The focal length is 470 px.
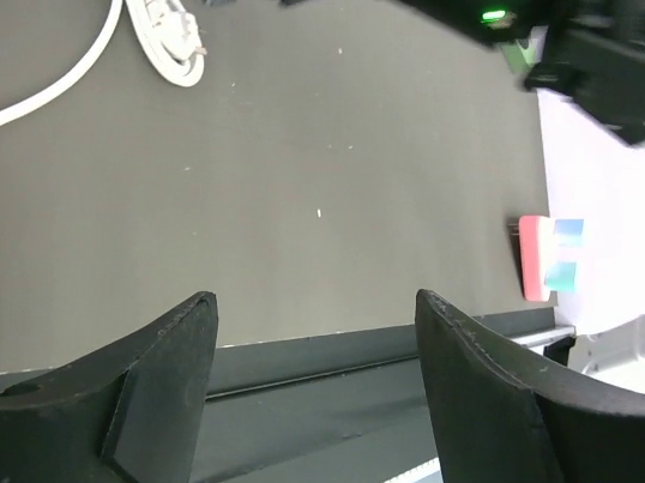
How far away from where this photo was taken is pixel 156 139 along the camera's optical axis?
0.355 meters

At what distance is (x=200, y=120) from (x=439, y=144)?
0.348m

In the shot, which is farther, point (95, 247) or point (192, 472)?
point (192, 472)

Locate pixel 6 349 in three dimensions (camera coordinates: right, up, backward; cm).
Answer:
(-19.2, -6.5, -27.7)

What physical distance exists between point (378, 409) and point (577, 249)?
481 millimetres

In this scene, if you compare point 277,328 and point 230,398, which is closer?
point 230,398

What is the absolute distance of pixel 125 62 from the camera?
343 millimetres

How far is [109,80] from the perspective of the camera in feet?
1.096

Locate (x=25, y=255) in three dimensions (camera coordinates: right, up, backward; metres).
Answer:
(-0.187, -0.009, -0.288)

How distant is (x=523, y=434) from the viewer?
71mm

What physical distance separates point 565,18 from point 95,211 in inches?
11.63

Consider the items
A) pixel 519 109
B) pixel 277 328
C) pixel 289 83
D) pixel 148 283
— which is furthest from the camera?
pixel 519 109

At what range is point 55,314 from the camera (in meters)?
0.297

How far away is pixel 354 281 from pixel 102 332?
25.2cm

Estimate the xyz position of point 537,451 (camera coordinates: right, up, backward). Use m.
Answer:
(0.031, -0.030, -0.067)

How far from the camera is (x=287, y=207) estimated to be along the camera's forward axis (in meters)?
0.435

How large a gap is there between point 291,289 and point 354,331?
9.5 centimetres

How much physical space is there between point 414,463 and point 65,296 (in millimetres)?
407

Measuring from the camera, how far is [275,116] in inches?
17.13

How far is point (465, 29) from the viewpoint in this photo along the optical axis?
0.215 meters

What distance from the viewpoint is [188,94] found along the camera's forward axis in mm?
376

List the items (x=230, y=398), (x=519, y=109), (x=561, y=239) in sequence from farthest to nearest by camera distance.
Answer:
(x=519, y=109) > (x=561, y=239) > (x=230, y=398)

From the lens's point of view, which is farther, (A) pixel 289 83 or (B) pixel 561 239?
(B) pixel 561 239
